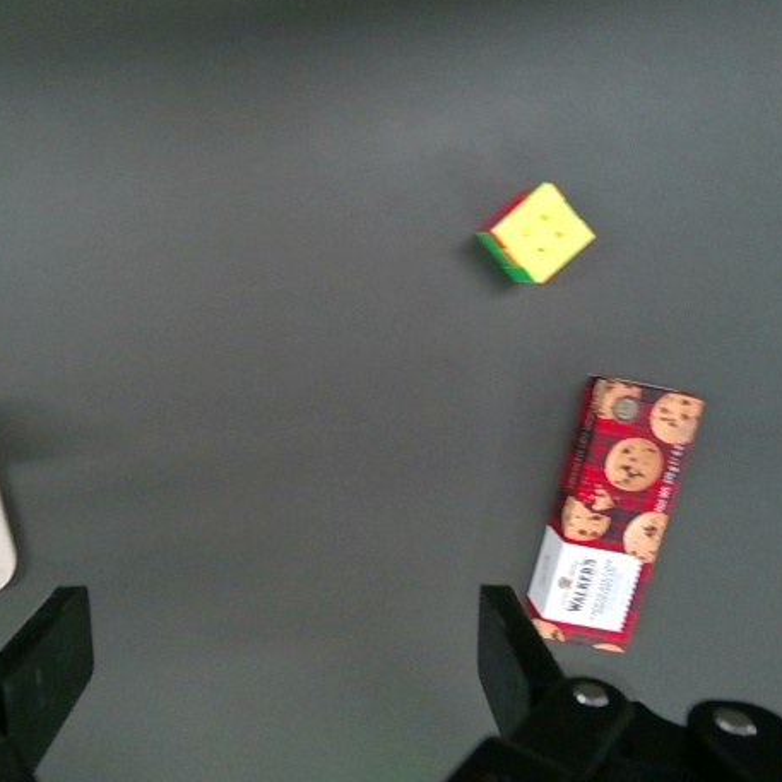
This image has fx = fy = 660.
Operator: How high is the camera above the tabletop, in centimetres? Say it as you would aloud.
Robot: fifty-seven centimetres
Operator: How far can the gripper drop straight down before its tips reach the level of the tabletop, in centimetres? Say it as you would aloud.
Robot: forty-three centimetres
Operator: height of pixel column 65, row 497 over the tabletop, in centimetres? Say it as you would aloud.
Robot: zero centimetres
